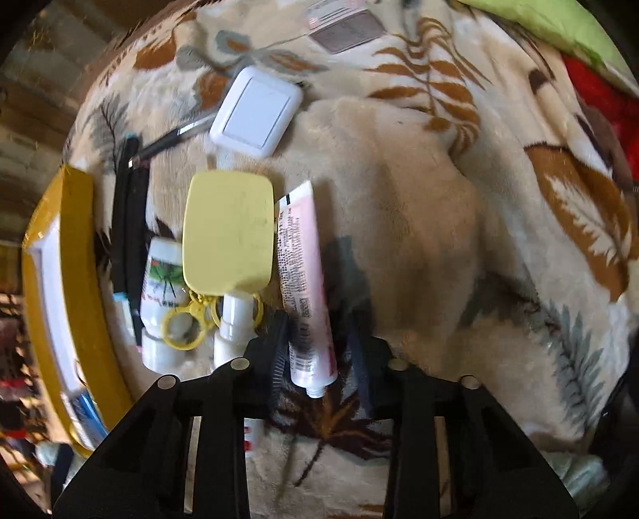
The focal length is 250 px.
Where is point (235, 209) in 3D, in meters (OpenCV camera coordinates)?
(-0.040, -0.025, 0.115)

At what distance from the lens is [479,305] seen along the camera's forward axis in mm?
100

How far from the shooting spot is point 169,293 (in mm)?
112

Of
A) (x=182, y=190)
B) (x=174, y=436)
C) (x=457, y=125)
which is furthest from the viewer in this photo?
(x=182, y=190)

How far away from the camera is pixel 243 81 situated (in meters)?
0.098

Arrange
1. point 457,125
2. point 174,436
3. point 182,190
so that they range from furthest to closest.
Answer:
point 182,190
point 457,125
point 174,436

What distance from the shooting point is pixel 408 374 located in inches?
2.82

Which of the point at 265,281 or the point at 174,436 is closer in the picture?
the point at 174,436

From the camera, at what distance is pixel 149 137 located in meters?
0.152

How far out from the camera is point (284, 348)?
0.096 metres

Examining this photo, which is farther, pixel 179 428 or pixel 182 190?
pixel 182 190

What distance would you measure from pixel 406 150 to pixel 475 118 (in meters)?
0.057

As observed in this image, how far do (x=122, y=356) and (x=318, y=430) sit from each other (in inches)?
6.83

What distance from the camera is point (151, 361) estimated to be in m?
0.113

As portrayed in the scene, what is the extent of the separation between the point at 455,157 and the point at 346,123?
0.200ft

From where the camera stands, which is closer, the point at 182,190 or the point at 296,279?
the point at 296,279

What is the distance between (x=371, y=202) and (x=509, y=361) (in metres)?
0.116

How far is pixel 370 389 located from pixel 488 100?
0.185 metres

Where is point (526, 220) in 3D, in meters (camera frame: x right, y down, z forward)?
(0.121, -0.023, 0.103)

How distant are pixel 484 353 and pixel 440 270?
5.2 centimetres

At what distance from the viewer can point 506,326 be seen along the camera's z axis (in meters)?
0.096

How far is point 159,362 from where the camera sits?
0.114m

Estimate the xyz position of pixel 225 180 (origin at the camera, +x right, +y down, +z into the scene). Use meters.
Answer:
(-0.046, -0.040, 0.113)
